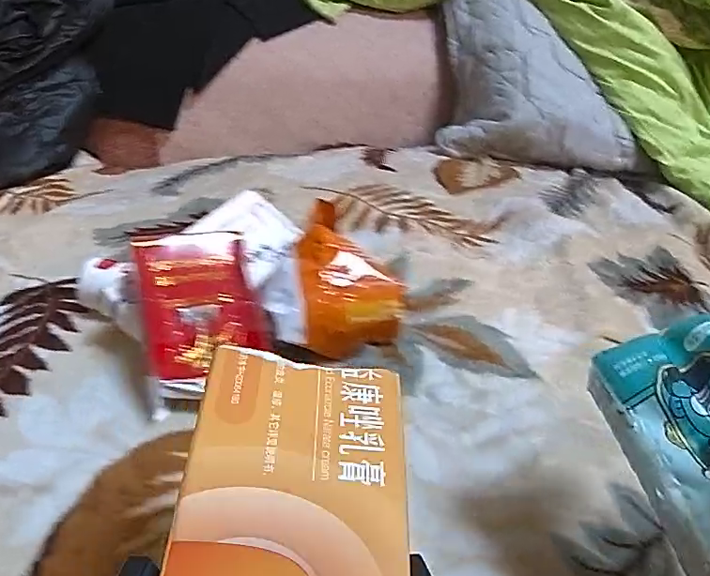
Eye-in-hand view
Is point column 90, row 372 or point column 458, row 159 the nearer one?
Answer: point column 90, row 372
Judging by depth only, is point column 136, row 447 nearer to the viewer than point column 378, row 385? Answer yes or no.
Answer: no
What's the z-distance of point column 395, row 427 from the camera?
Answer: about 12.6cm
